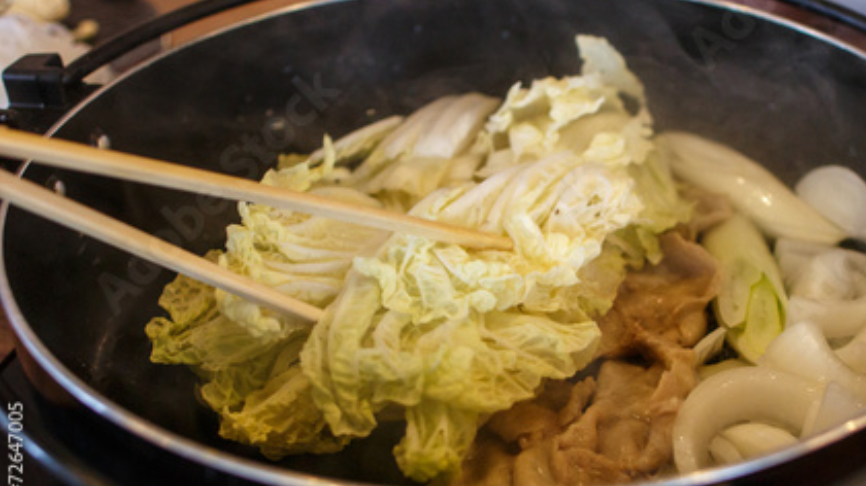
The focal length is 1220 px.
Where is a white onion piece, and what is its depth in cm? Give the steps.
Position in the image: (747, 188)
Edge pixels: (658, 136), (838, 241)
Span in the image = sqrt((838 - 658)^2 + (241 - 136)^2) = 208 px
Real span ≈ 5.8 cm
Depth = focal length * real span / span in the image = 1220 * 5.8 / 208 = 34.0 cm
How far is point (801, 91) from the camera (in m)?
0.35
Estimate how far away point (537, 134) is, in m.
0.33
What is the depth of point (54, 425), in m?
0.24
